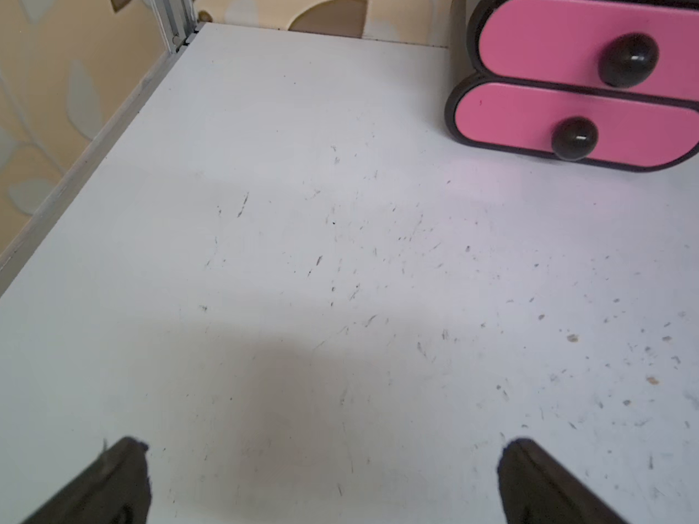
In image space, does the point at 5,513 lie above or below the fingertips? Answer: Below
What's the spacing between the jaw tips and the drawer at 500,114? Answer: Approx. 0.286 metres
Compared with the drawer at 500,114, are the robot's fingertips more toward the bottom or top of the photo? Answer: Bottom
